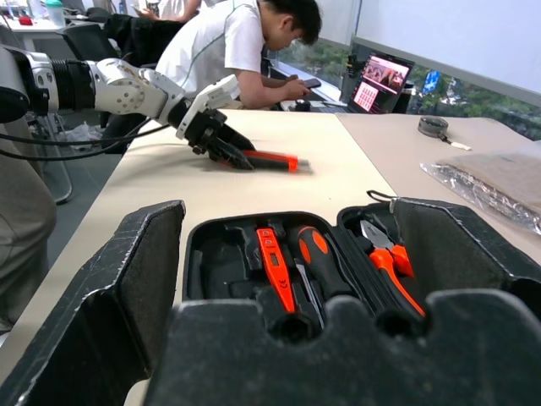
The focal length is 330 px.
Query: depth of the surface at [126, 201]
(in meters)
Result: The depth of the surface at [126, 201] is 0.394 meters.
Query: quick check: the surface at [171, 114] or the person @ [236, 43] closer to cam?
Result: Of the surface at [171, 114] and the person @ [236, 43], the one in front from the camera's view is the surface at [171, 114].
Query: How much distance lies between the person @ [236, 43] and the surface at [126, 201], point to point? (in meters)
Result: A string stretched from the person @ [236, 43] to the surface at [126, 201] would measure 0.701 meters.
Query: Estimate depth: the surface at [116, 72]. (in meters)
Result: The camera depth at the surface at [116, 72] is 0.400 meters.
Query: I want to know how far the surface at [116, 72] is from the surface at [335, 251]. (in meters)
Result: Between the surface at [116, 72] and the surface at [335, 251], the distance is 0.330 meters.
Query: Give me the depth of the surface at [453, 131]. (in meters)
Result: Relative to the camera, the surface at [453, 131] sits at a depth of 0.707 meters.
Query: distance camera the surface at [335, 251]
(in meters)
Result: In camera coordinates, the surface at [335, 251] has a depth of 0.303 meters.
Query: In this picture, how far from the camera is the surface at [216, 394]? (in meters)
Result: The distance from the camera to the surface at [216, 394] comes out to 0.037 meters.
